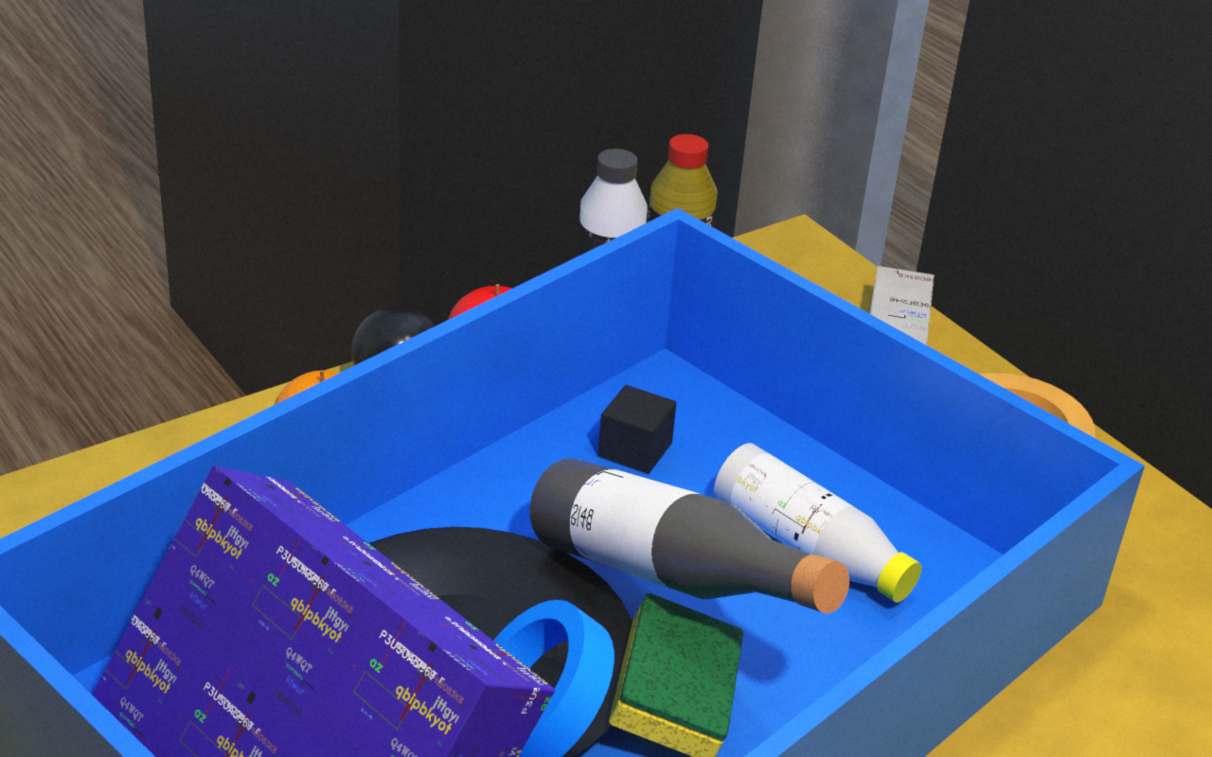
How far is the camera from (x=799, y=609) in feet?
3.916

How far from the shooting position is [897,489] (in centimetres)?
129.9

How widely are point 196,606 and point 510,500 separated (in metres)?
0.314

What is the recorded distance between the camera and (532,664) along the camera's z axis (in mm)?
1133

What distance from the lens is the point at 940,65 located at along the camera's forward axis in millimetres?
3864

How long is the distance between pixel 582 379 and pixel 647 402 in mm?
79

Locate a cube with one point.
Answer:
[636, 429]

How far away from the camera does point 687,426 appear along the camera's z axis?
4.406 feet

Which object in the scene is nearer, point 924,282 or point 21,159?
point 924,282

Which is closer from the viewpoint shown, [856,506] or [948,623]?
[948,623]

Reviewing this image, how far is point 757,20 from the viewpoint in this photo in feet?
7.606

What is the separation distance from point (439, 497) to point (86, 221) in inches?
82.12

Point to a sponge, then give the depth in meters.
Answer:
[678,677], 1.076 meters

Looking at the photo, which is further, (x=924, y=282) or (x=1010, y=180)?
(x=1010, y=180)

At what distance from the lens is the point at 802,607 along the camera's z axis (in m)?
1.195

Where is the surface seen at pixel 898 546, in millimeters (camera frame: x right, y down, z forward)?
(199, 115, 1250)

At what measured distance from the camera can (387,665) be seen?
920 millimetres

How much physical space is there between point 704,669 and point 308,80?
134.6 centimetres

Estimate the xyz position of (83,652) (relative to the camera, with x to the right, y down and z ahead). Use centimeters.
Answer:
(-31.4, 16.5, 110.3)
